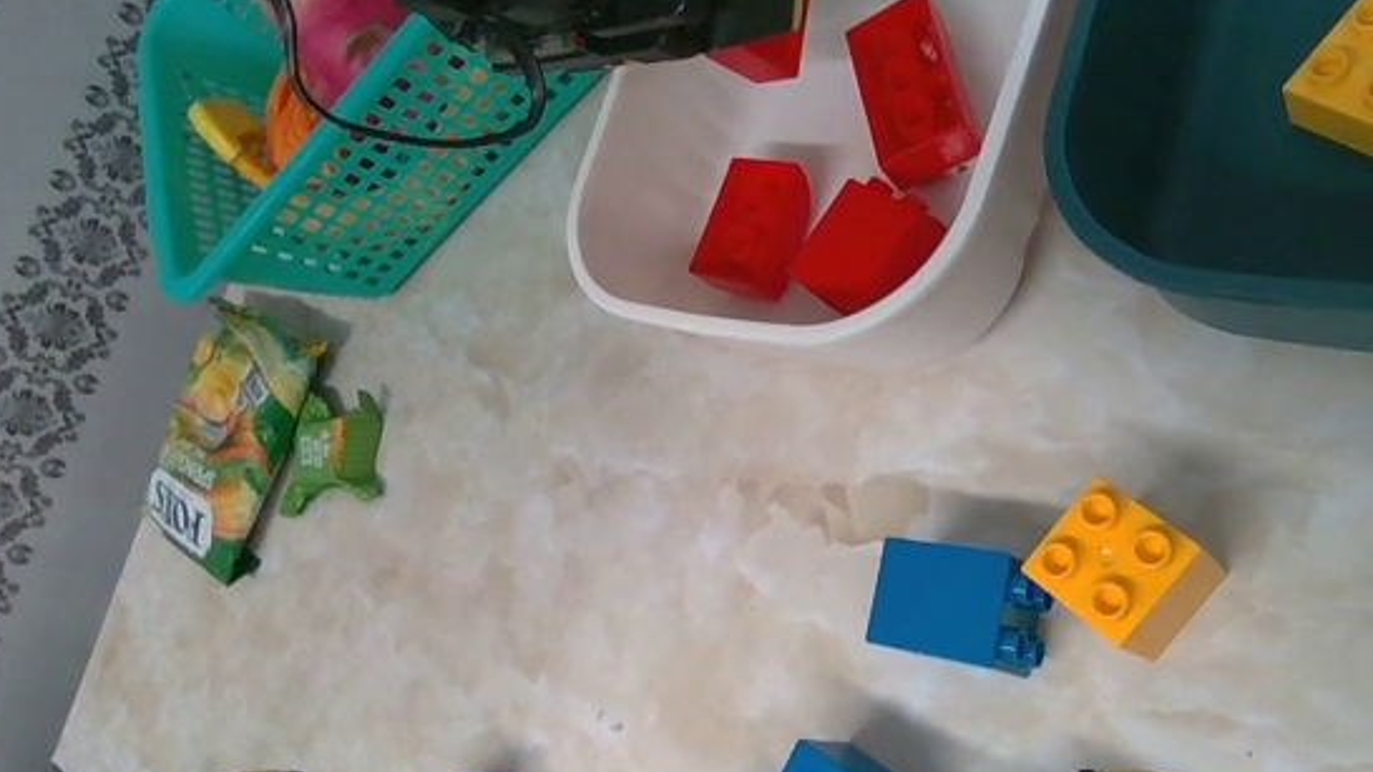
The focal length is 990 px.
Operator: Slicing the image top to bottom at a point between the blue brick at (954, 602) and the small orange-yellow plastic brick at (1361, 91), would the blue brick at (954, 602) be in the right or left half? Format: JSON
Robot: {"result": "left"}
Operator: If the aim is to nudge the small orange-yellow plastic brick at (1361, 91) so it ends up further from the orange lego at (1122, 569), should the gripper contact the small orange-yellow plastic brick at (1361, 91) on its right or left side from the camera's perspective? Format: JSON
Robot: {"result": "left"}
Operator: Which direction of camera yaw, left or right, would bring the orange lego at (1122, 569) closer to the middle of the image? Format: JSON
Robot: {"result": "right"}
